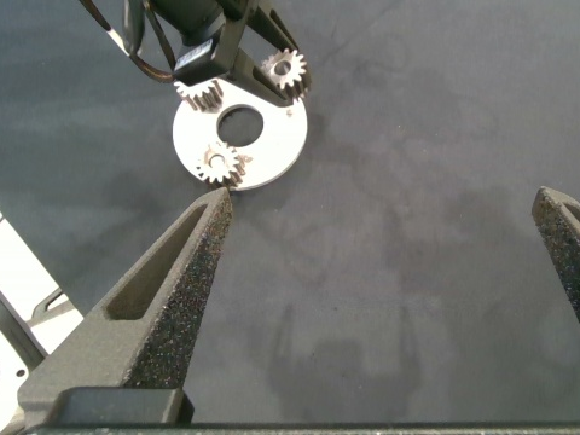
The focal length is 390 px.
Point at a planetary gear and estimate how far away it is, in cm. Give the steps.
Pixel: (221, 162)
Edge pixels: (197, 164), (243, 164)
Apparent size = 243 - 197 = 46 px
Physical size ≈ 4.7 cm
Depth = focal length · physical size / apparent size = 390 · 4.7 / 46 = 39.8 cm
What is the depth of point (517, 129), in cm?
41.0
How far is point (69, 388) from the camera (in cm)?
6.4
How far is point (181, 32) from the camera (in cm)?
27.3
